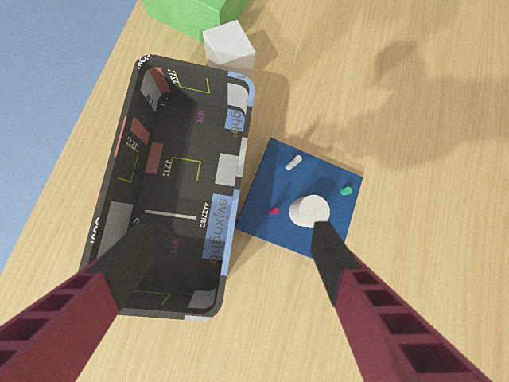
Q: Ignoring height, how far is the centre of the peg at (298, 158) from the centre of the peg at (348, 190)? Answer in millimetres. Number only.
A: 61
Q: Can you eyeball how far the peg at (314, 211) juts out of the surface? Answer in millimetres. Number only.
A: 26
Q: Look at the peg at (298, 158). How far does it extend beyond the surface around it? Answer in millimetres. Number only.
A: 27
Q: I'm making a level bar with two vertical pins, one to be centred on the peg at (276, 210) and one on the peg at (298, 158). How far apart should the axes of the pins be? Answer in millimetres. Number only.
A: 47
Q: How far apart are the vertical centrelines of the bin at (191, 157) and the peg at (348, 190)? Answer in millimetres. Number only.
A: 151
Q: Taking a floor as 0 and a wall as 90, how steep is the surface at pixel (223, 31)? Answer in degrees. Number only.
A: 0
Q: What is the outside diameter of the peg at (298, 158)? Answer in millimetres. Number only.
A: 6
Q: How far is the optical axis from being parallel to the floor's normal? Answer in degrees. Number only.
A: 11
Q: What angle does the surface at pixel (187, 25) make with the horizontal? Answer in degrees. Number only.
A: 90
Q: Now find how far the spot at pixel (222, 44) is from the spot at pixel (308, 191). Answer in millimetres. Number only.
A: 154
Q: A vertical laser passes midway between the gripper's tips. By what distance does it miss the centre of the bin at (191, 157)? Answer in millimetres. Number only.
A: 54
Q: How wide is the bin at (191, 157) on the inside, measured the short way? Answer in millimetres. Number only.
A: 82
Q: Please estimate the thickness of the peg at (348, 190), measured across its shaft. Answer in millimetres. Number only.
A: 7
